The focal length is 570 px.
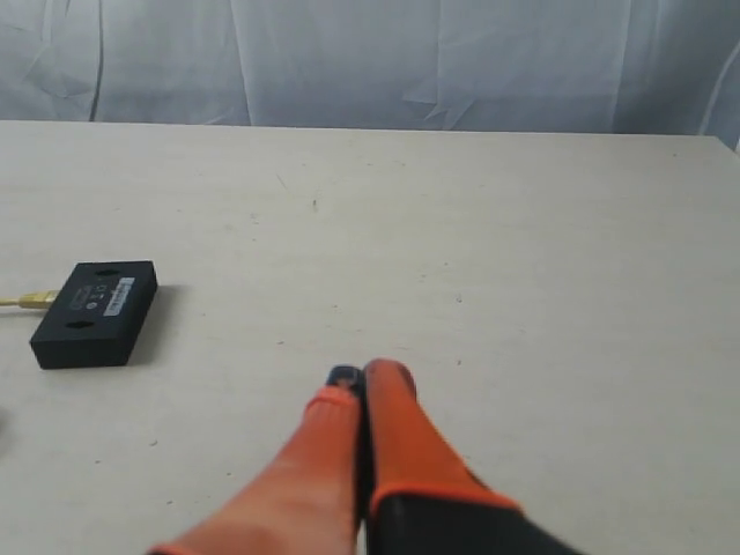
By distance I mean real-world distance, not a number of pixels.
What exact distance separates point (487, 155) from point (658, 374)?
0.32 m

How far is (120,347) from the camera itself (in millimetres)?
352

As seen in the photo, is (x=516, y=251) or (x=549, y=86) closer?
(x=516, y=251)

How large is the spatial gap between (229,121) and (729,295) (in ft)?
1.95

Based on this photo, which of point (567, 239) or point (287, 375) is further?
point (567, 239)

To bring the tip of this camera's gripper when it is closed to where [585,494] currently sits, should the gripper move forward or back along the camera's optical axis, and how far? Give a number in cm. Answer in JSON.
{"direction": "forward", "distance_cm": 16.9}

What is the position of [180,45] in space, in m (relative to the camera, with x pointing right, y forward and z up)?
(-0.229, 0.699, 0.253)

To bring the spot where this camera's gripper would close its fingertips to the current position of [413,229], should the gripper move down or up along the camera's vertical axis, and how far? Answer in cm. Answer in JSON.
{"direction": "up", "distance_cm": 5.3}

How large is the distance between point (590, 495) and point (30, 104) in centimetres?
79.7

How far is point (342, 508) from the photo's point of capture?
0.222 feet

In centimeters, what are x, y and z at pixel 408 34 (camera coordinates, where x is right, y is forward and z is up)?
(4.7, 67.8, 26.0)

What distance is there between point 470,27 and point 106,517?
0.61 m

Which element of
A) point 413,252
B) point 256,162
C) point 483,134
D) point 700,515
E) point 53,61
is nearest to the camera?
point 700,515

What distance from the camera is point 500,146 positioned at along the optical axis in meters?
0.64

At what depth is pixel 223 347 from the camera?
0.37 meters

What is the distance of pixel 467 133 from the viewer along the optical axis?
26.25 inches

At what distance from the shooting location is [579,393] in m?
0.34

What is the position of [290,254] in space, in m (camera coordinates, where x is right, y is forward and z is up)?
(-0.063, 0.459, -0.001)

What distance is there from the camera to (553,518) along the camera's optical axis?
0.913ft

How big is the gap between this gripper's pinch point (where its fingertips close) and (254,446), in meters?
0.21

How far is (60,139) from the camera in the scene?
644 millimetres

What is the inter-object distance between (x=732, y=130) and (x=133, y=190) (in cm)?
71.7

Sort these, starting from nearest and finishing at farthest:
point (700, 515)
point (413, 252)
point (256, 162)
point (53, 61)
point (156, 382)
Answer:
1. point (700, 515)
2. point (156, 382)
3. point (413, 252)
4. point (256, 162)
5. point (53, 61)

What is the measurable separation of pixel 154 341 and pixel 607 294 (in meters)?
0.32

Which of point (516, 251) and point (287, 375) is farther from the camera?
point (516, 251)

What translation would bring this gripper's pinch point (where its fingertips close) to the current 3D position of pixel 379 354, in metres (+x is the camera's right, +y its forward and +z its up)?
(0.008, 0.247, -0.033)

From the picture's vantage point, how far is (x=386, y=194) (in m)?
0.54
